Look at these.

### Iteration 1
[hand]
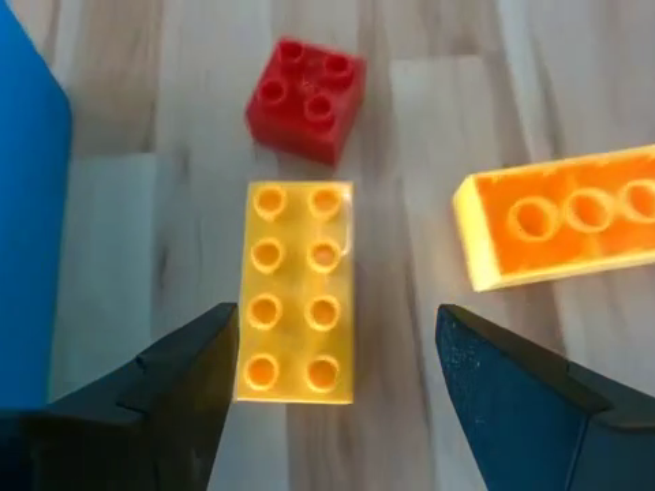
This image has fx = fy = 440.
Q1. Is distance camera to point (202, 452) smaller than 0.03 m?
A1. no


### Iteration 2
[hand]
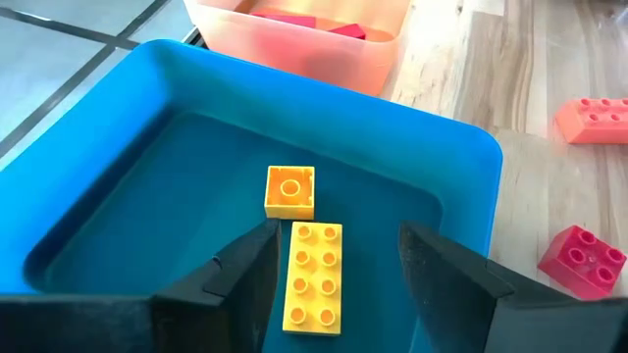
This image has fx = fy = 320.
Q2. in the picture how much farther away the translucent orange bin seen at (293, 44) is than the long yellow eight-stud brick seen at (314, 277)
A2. 0.067 m

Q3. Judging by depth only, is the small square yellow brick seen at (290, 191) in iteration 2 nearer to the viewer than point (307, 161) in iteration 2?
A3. yes

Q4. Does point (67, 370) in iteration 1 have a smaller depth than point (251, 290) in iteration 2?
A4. no

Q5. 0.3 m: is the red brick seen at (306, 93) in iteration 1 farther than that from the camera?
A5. no

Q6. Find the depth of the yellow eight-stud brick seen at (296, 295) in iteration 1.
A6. 0.123 m

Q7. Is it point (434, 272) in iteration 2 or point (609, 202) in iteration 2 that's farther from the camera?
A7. point (609, 202) in iteration 2

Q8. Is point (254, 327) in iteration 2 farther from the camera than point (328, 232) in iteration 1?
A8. no

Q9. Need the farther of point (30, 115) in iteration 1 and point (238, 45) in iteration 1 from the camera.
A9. point (238, 45) in iteration 1

